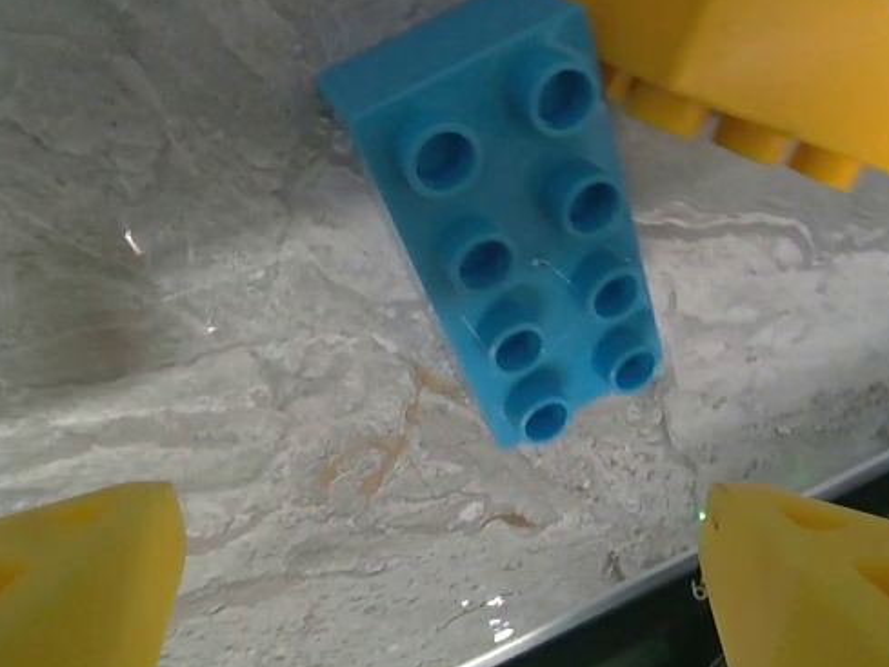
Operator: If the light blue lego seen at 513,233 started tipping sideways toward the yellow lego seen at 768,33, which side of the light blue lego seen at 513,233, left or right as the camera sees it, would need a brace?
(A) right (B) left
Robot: A
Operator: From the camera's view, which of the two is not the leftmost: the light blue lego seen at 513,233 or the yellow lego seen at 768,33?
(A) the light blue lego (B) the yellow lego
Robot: B
